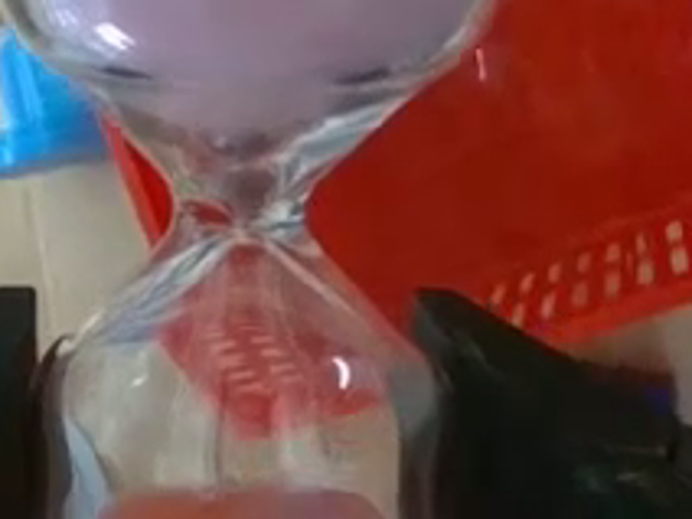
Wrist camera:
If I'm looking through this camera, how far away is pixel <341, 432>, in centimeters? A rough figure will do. 8 cm
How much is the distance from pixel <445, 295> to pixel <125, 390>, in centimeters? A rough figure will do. 4 cm
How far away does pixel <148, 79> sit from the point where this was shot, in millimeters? 71 mm
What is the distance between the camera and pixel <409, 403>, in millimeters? 81 mm
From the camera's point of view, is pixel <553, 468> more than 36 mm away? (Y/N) Y
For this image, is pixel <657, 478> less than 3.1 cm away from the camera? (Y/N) N
